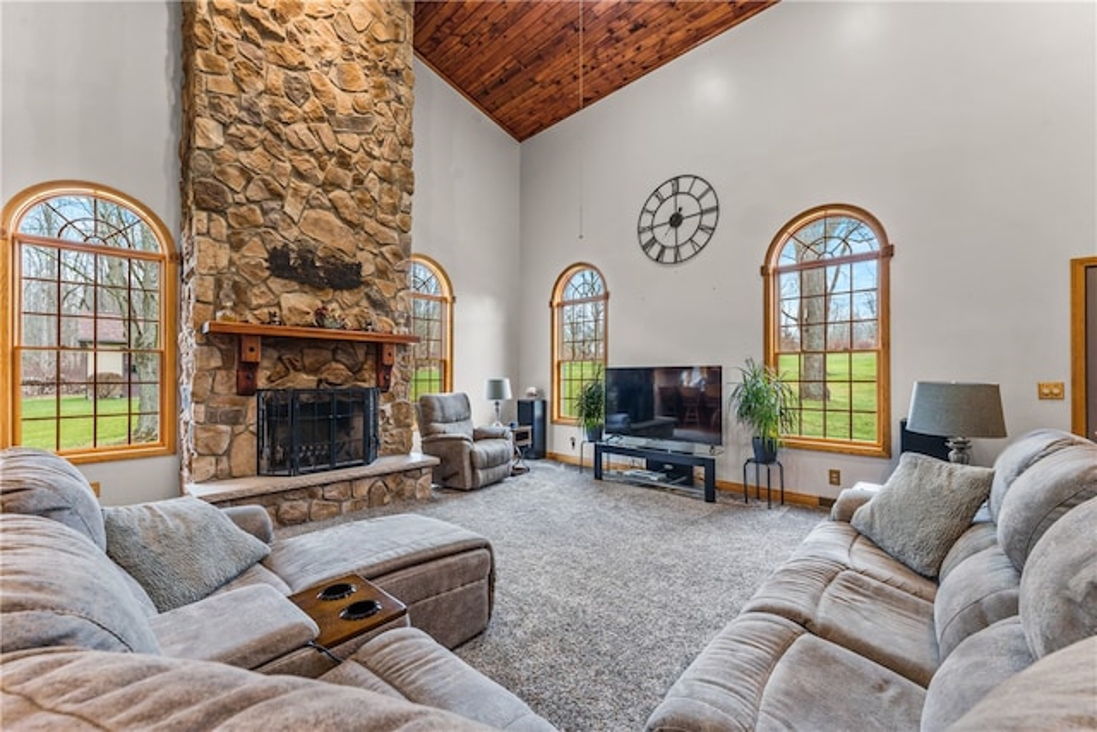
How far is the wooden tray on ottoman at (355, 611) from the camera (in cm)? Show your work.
Endpoints: (316, 643), (403, 603)
Actual size ≈ 29.2 cm
Size in the image = √((403 - 316)² + (643 - 603)²) = 96 px
Focal length ≈ 490 px
Distance = focal length × actual size / size in the image = 490 × 29.2 / 96 = 149.0 cm
